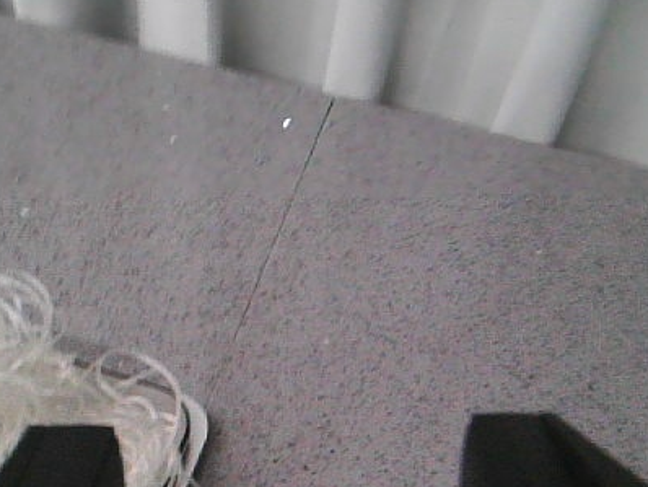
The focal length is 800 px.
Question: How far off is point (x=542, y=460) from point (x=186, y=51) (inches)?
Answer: 22.7

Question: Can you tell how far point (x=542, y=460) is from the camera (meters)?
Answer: 0.099

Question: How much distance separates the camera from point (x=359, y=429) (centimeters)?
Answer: 43.0

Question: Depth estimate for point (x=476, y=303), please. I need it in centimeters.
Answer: 50.0

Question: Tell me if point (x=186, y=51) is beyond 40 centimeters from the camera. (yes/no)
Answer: yes

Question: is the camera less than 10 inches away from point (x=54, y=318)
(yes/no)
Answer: no

